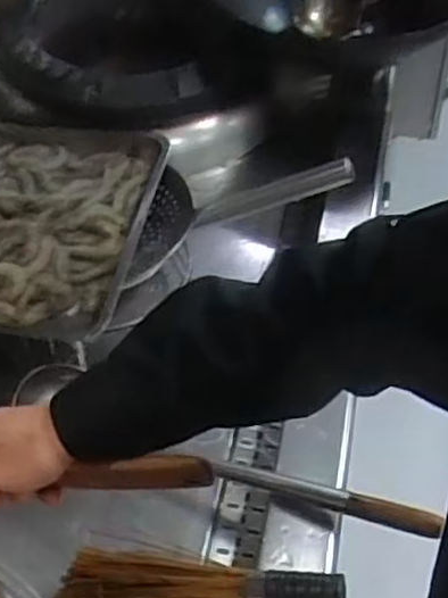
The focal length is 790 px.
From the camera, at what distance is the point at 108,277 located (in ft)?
3.238

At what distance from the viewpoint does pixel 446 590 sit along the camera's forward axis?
0.514 meters

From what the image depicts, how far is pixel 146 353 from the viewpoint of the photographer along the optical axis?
55.5 centimetres

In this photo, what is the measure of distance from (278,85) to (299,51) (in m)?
0.078

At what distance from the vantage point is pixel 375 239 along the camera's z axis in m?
0.494

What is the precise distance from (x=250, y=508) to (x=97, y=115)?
721 millimetres

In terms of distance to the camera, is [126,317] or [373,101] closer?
[126,317]

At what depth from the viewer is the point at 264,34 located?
135.0 cm

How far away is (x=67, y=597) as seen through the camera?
754mm

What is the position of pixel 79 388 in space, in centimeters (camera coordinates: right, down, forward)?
(-10.4, 6.4, 56.4)

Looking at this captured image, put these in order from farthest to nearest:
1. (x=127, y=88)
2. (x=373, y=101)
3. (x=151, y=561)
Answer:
1. (x=373, y=101)
2. (x=127, y=88)
3. (x=151, y=561)

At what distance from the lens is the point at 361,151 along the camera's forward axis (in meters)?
1.417

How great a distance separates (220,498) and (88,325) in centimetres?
25.7

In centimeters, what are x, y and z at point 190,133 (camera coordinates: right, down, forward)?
(-5.5, -26.2, 131.5)

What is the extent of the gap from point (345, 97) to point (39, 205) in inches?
21.93

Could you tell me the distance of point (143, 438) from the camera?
0.557m

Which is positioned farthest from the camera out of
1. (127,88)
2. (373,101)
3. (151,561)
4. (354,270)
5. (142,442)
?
(373,101)

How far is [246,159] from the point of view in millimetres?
1356

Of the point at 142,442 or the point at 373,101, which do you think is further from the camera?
the point at 373,101

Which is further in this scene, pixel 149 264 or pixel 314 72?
pixel 314 72

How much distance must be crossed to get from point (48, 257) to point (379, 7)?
745 millimetres

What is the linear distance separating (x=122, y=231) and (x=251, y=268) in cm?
23.0

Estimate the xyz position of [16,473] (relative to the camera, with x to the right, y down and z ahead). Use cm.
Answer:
(-14.5, 12.1, 54.0)
